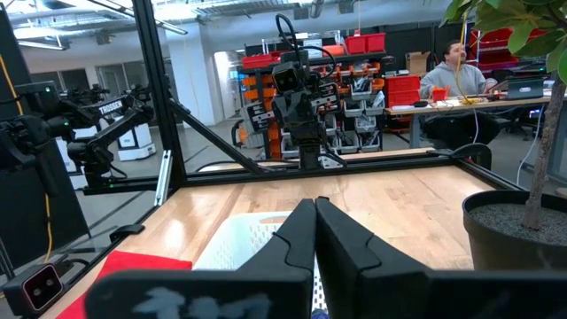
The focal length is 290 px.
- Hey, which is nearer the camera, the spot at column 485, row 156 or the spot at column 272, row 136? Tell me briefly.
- The spot at column 485, row 156, I think.
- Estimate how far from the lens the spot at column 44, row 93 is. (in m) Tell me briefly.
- Maybe 0.56 meters.
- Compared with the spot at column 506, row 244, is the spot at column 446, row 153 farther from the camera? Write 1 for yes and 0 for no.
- 1
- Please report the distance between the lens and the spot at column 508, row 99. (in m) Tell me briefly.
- Depth: 2.18 meters.
